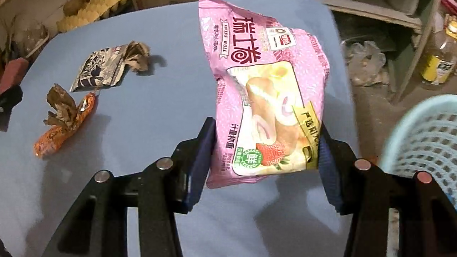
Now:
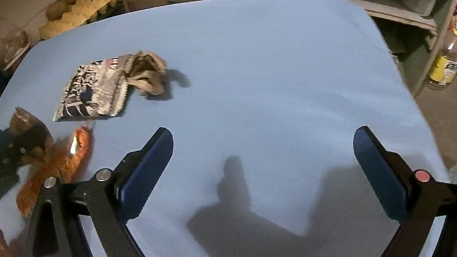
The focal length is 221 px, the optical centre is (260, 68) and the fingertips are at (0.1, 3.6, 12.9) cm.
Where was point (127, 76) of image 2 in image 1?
[124, 58]
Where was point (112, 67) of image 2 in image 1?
[115, 53]
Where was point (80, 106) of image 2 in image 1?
[90, 79]
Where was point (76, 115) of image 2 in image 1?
[87, 85]
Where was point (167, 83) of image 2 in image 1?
[152, 64]
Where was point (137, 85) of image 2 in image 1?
[130, 64]
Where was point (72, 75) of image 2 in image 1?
[86, 59]
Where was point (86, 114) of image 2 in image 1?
[94, 84]
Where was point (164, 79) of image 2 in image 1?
[149, 61]
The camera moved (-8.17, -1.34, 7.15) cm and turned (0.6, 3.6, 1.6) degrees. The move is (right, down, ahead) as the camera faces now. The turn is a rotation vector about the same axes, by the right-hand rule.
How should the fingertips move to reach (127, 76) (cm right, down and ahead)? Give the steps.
Same point in image 1: (124, 58)
Lens distortion: too large to triangulate
Estimated depth ≈ 19.6 cm
Right of the camera ≈ -13.6 cm
Down from the camera ≈ 0.9 cm
Offset = (right, down, depth) - fingertips = (-13.6, 0.9, 19.6) - (0.1, 3.6, 12.9) = (-13.7, -2.7, 6.7) cm
Is that point where the fingertips would close? no
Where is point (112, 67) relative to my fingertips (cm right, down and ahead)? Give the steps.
Same point in image 1: (115, 53)
Lens distortion: too large to triangulate
Estimated depth ≈ 21.8 cm
Right of the camera ≈ -17.5 cm
Down from the camera ≈ 0.0 cm
Offset = (right, down, depth) - fingertips = (-17.5, 0.0, 21.8) - (0.1, 3.6, 12.9) = (-17.6, -3.6, 8.9) cm
Is that point where the fingertips would close? no
